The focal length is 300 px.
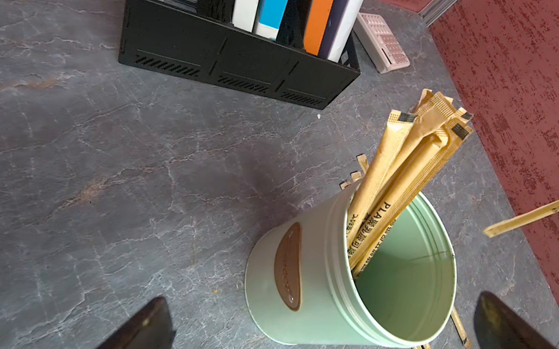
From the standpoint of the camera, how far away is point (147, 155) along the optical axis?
308 mm

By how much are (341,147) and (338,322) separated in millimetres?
269

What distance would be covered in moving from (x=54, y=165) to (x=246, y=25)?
7.75 inches

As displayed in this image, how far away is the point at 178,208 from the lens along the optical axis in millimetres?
306

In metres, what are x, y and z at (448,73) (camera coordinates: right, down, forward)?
(0.414, -0.230, 0.678)

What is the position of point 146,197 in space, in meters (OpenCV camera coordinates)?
(-0.116, 0.017, 0.296)

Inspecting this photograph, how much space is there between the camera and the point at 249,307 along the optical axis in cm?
30.2

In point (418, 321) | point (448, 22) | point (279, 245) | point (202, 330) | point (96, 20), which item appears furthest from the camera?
point (448, 22)

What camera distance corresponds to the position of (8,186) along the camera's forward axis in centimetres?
25.8

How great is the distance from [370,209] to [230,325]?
16.8 centimetres

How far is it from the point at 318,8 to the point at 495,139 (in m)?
0.63

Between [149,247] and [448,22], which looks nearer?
[149,247]

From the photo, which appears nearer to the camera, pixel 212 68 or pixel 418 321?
pixel 418 321

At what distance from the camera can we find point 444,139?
0.16 m

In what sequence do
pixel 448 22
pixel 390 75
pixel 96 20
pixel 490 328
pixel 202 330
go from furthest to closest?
1. pixel 448 22
2. pixel 390 75
3. pixel 96 20
4. pixel 202 330
5. pixel 490 328

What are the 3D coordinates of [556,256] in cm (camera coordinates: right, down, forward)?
(59.8, 16.8, 60.5)

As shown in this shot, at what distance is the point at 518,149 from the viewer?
25.00 inches

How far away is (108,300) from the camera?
0.26 meters

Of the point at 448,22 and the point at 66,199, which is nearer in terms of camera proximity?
the point at 66,199

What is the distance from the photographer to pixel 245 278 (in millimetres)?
311

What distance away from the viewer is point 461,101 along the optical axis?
73.1 centimetres

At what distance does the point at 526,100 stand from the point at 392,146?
68.7 centimetres

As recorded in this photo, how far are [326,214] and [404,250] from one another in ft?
0.33
